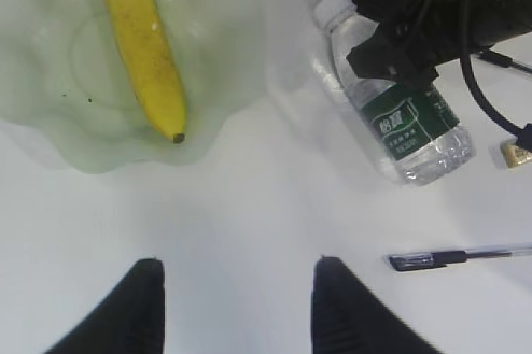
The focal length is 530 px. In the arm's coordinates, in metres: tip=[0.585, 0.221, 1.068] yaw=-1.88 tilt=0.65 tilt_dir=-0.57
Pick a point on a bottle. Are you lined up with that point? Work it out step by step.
Bottle: at (403, 115)
Where the gripper would land if lowered vertically: (155, 296)
Gap right in the image ≈ 0.186 m
Gap up in the image ≈ 0.142 m
Image right, in the arm's axes = (cos(yaw), sin(yaw)) = (cos(-1.88), sin(-1.88)) = (-0.304, -0.953)
Image up, in the arm's axes = (-sin(yaw), cos(yaw)) = (0.953, -0.304)
Move = gap right · image right + gap up · image up = 0.186 · (-0.304, -0.953) + 0.142 · (0.953, -0.304) = (0.079, -0.220) m
Goal = tip + move = (0.585, 0.221) + (0.079, -0.220) = (0.664, 0.001) m
Distance to move = √(0.079² + (-0.220)²) = 0.234 m
Lined up (within 0.02 m)? 0.234 ≥ 0.02, so no
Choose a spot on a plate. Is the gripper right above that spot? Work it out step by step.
Plate: at (25, 67)
Where the gripper would land if lowered vertically: (155, 296)
Gap right in the image ≈ -0.108 m
Gap up in the image ≈ 0.166 m
Image right, in the arm's axes = (cos(yaw), sin(yaw)) = (cos(-1.88), sin(-1.88)) = (-0.304, -0.953)
Image up, in the arm's axes = (-sin(yaw), cos(yaw)) = (0.953, -0.304)
Move = gap right · image right + gap up · image up = -0.108 · (-0.304, -0.953) + 0.166 · (0.953, -0.304) = (0.191, 0.052) m
Goal = tip + move = (0.585, 0.221) + (0.191, 0.052) = (0.776, 0.273) m
Distance to move = √(0.191² + 0.052²) = 0.198 m
Lined up (within 0.02 m)? 0.198 ≥ 0.02, so no
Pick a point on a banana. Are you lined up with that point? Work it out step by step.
Banana: at (139, 24)
Where the gripper would land if lowered vertically: (155, 296)
Gap right in the image ≈ -0.025 m
Gap up in the image ≈ 0.206 m
Image right, in the arm's axes = (cos(yaw), sin(yaw)) = (cos(-1.88), sin(-1.88)) = (-0.304, -0.953)
Image up, in the arm's axes = (-sin(yaw), cos(yaw)) = (0.953, -0.304)
Move = gap right · image right + gap up · image up = -0.025 · (-0.304, -0.953) + 0.206 · (0.953, -0.304) = (0.204, -0.039) m
Goal = tip + move = (0.585, 0.221) + (0.204, -0.039) = (0.789, 0.182) m
Distance to move = √(0.204² + (-0.039)²) = 0.208 m
Lined up (within 0.02 m)? 0.208 ≥ 0.02, so no
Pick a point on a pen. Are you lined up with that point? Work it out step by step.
Pen: at (466, 256)
Where the gripper would land if lowered vertically: (155, 296)
Gap right in the image ≈ 0.262 m
Gap up in the image ≈ 0.038 m
Image right, in the arm's axes = (cos(yaw), sin(yaw)) = (cos(-1.88), sin(-1.88)) = (-0.304, -0.953)
Image up, in the arm's axes = (-sin(yaw), cos(yaw)) = (0.953, -0.304)
Move = gap right · image right + gap up · image up = 0.262 · (-0.304, -0.953) + 0.038 · (0.953, -0.304) = (-0.043, -0.261) m
Goal = tip + move = (0.585, 0.221) + (-0.043, -0.261) = (0.542, -0.040) m
Distance to move = √((-0.043)² + (-0.261)²) = 0.265 m
Lined up (within 0.02 m)? 0.265 ≥ 0.02, so no
